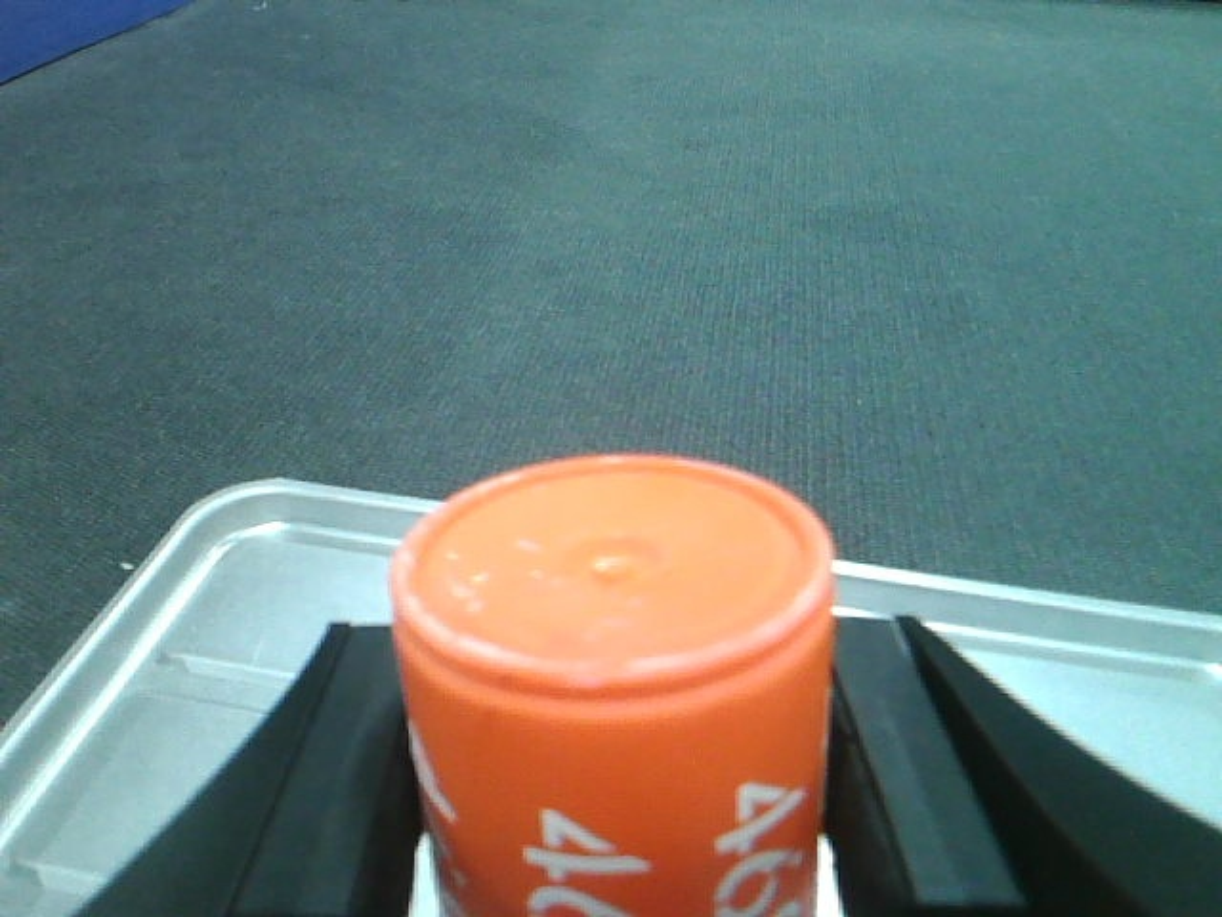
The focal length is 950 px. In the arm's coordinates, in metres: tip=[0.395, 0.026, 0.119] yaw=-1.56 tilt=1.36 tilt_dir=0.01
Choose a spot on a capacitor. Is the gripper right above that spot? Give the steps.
Capacitor: pixel (611, 633)
Spot straight below the gripper: (610, 661)
Error right in the image: about -0.001 m
Error up in the image: about -0.029 m, ignoring height (the point only appears above the landing spot because of the viewpoint)
Image right, in the arm's axes = (cos(yaw), sin(yaw)) = (cos(-1.56), sin(-1.56)) = (0.011, -1.000)
Image up, in the arm's axes = (-sin(yaw), cos(yaw)) = (1.000, 0.011)
Move = error right * image right + error up * image up = -0.001 * (0.011, -1.000) + (-0.029) * (1.000, 0.011) = (-0.029, 0.001) m
Goal = tip + move = (0.395, 0.026) + (-0.029, 0.001) = (0.366, 0.027) m
Length of the move = sqrt((-0.029)^2 + 0.001^2) = 0.029 m
Lined up (within 0.02 m)? 0.029 >= 0.02, so no
